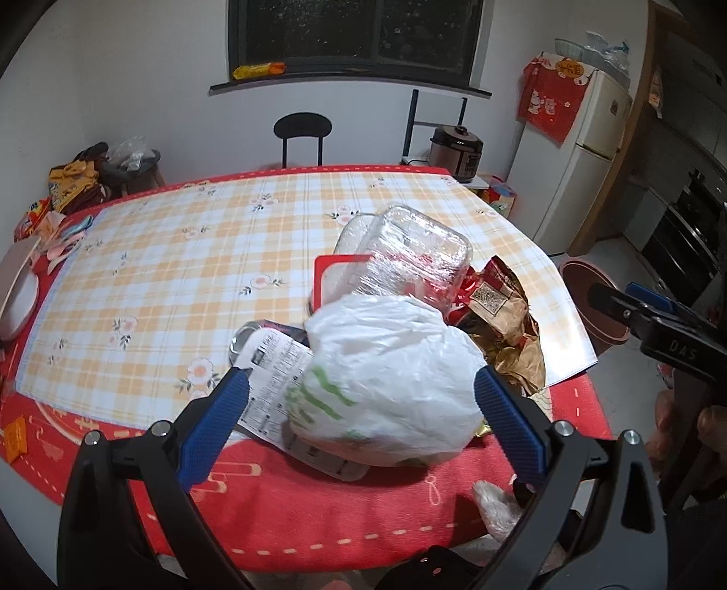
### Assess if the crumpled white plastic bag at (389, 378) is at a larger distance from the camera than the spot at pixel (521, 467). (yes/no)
Yes.

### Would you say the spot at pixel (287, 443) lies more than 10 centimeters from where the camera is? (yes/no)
Yes.

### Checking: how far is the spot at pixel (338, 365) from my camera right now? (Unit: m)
Around 0.176 meters.

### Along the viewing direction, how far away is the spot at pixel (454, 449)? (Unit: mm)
Around 187 millimeters.

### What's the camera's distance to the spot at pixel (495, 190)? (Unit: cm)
Around 165.2 centimeters.

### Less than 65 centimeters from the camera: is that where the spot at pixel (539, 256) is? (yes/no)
Yes.

